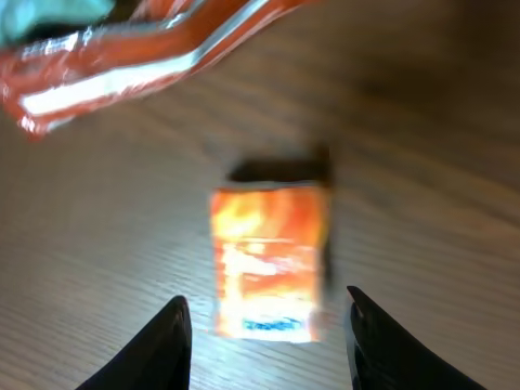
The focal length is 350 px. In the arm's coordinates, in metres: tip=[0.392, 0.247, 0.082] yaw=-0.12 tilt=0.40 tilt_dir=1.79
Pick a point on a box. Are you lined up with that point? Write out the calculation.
Box: at (271, 260)
Going straight down, the gripper lands at: (274, 269)
Offset right in the image ~ -0.001 m
Offset up in the image ~ 0.004 m
Image right, in the arm's axes = (cos(yaw), sin(yaw)) = (cos(-0.12), sin(-0.12)) = (0.993, -0.120)
Image up, in the arm's axes = (-sin(yaw), cos(yaw)) = (0.120, 0.993)
Move = offset right * image right + offset up * image up = -0.001 * (0.993, -0.120) + 0.004 * (0.120, 0.993) = (-0.001, 0.004) m
Goal = tip + move = (0.392, 0.247) + (-0.001, 0.004) = (0.391, 0.251) m
Length of the move = sqrt((-0.001)**2 + 0.004**2) = 0.004 m
Lined up (within 0.02 m)? 0.004 < 0.02, so yes
